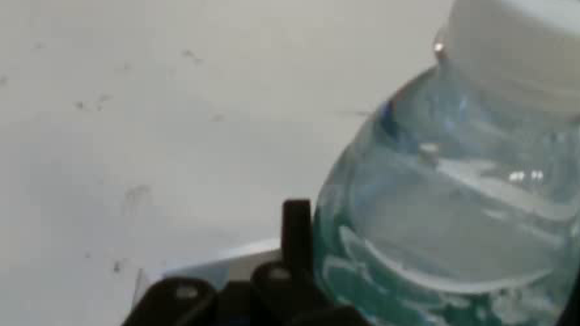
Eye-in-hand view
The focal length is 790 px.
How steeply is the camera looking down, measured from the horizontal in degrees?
44 degrees.

